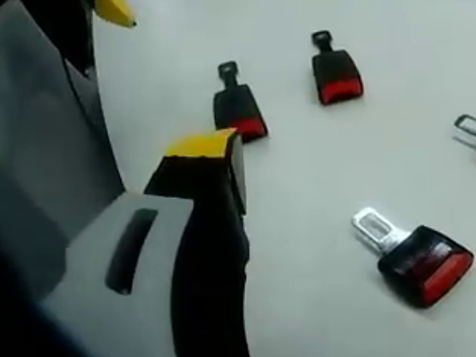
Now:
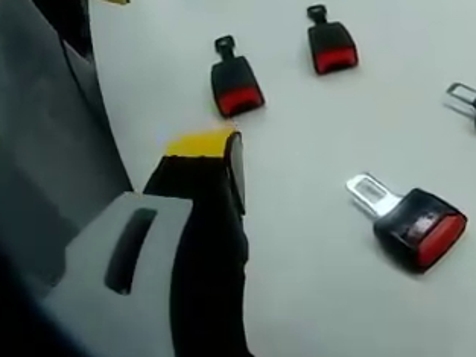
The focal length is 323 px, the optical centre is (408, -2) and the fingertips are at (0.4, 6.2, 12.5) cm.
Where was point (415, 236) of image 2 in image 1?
[420, 273]
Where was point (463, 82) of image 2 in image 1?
[471, 114]
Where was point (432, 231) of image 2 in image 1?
[438, 269]
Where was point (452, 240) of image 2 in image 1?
[458, 277]
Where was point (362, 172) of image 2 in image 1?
[368, 206]
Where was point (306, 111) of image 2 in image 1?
[310, 142]
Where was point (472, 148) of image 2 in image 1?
out of view
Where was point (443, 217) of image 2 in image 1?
[449, 256]
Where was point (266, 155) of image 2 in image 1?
[270, 185]
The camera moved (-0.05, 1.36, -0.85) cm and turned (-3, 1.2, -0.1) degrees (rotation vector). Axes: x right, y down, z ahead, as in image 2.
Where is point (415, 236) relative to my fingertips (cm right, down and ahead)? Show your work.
Match in image 1: (420, 273)
Lens distortion: too large to triangulate
Depth by eye: about 17.1 cm
Right of the camera: about 0.4 cm
Down from the camera: about 15.8 cm
From the fingertips = (right, down, depth) - fingertips = (0.4, 15.8, 17.1) - (0.4, 6.2, 12.5) = (0.0, 9.6, 4.6) cm
Between the fingers? no
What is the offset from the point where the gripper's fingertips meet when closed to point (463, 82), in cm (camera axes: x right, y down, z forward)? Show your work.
Match in image 1: (471, 114)
Lens distortion: too large to triangulate
Depth by eye: about 35.2 cm
Right of the camera: about 6.2 cm
Down from the camera: about 9.5 cm
From the fingertips = (right, down, depth) - fingertips = (6.2, 9.5, 35.2) - (0.4, 6.2, 12.5) = (5.8, 3.3, 22.7) cm
Between the fingers? no
